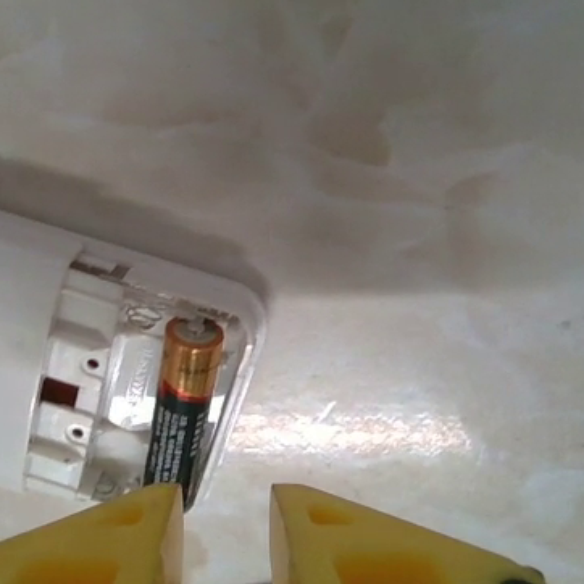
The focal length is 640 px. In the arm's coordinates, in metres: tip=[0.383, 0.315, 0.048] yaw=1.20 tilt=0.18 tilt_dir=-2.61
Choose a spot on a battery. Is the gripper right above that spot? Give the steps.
Battery: at (192, 352)
Spot straight below the gripper: (250, 394)
Gap right in the image ≈ -0.009 m
Gap up in the image ≈ 0.016 m
Image right, in the arm's axes = (cos(yaw), sin(yaw)) = (cos(1.20), sin(1.20)) = (0.362, 0.932)
Image up, in the arm's axes = (-sin(yaw), cos(yaw)) = (-0.932, 0.362)
Move = gap right × image right + gap up × image up = -0.009 × (0.362, 0.932) + 0.016 × (-0.932, 0.362) = (-0.018, -0.003) m
Goal = tip + move = (0.383, 0.315) + (-0.018, -0.003) = (0.365, 0.312) m
Length of the move = √((-0.018)² + (-0.003)²) = 0.018 m
Lined up (within 0.02 m)? 0.018 < 0.02, so yes
